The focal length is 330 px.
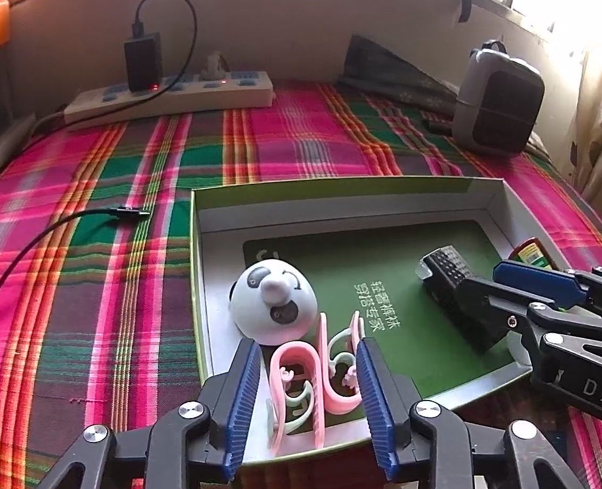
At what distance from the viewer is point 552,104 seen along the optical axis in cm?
50.7

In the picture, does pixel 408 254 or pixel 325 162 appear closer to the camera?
pixel 408 254

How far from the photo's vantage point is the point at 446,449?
0.191ft

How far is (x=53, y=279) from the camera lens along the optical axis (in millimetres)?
167

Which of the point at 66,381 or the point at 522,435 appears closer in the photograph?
the point at 522,435

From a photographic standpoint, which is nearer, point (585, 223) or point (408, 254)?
point (408, 254)

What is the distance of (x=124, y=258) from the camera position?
186 millimetres

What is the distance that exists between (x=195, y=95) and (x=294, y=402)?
1.099ft

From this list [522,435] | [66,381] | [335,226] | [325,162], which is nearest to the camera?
[522,435]

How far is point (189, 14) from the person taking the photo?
346 mm

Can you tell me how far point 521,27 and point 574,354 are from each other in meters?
0.64

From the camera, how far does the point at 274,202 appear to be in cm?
20.2

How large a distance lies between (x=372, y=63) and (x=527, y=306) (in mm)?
427

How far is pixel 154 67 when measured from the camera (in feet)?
1.04

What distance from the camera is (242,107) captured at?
1.168 ft

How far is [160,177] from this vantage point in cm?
24.7

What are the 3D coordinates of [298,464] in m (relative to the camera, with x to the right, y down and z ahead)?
(-0.002, 0.094, 0.117)

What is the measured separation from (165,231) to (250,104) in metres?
0.22

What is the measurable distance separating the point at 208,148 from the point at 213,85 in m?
0.12

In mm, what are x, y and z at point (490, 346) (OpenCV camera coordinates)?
(113, 59, 164)

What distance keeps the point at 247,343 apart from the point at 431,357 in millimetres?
105

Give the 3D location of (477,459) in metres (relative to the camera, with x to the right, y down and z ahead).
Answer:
(0.043, 0.052, 0.059)

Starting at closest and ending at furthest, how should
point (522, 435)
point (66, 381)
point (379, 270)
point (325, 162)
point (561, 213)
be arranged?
point (522, 435), point (66, 381), point (379, 270), point (325, 162), point (561, 213)
